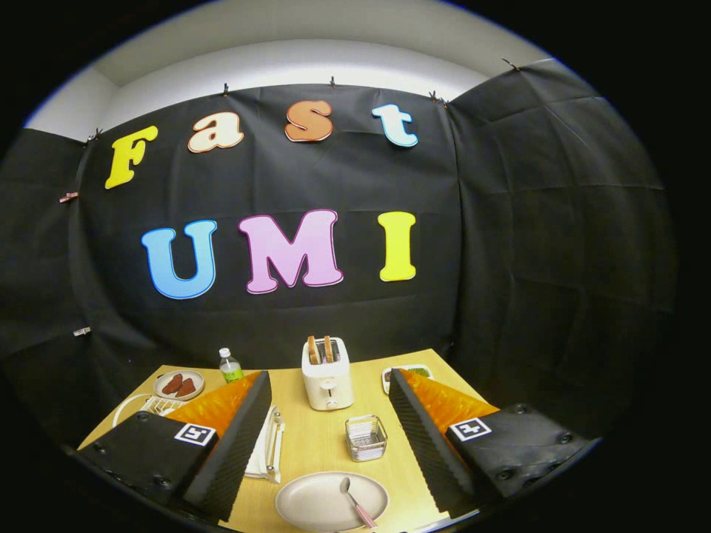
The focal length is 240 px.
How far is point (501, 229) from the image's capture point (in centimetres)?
85.6

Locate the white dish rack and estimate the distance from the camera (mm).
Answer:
[269, 444], 377 mm

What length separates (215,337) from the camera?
2.405 feet

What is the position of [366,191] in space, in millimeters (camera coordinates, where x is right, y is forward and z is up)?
(48, 874, 324)

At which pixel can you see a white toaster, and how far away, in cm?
[326,374], 51.2 cm

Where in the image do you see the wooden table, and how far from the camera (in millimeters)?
(318, 437), 429 millimeters

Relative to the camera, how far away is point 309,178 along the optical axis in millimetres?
805

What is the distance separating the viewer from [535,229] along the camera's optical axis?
71.5 cm

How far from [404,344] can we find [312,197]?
2.501ft

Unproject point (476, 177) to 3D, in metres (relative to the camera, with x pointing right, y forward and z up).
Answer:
(0.549, 0.921, 0.458)

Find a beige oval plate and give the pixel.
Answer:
(318, 502)

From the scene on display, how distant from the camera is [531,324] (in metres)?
0.730

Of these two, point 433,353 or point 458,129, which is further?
point 458,129

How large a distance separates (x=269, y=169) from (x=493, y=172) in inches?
35.27

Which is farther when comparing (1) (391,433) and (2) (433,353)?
(2) (433,353)

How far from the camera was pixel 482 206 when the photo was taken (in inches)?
36.32

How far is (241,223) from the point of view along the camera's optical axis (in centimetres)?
73.5

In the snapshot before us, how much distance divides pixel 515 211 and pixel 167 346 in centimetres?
149.8

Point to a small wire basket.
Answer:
(366, 437)

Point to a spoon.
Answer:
(358, 507)

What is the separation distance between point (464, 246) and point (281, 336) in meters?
0.879

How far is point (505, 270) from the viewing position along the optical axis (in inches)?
33.46

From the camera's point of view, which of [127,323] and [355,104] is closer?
[127,323]
